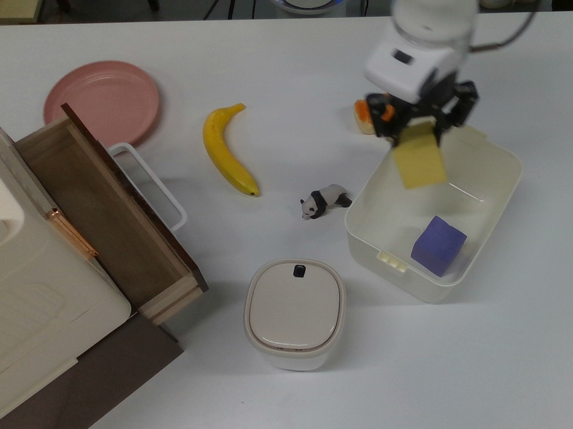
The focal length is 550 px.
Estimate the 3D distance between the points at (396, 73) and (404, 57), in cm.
2.0
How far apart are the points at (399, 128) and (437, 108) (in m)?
0.06
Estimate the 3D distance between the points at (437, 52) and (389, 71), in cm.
5.2
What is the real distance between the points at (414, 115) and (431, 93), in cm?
7.4
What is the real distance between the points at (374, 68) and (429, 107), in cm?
14.4
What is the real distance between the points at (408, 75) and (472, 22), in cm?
8.3
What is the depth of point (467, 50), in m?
0.59
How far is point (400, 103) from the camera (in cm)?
67.2
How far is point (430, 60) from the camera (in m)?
0.55
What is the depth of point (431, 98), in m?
0.63
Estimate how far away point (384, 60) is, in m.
0.56
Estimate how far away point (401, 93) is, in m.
0.56
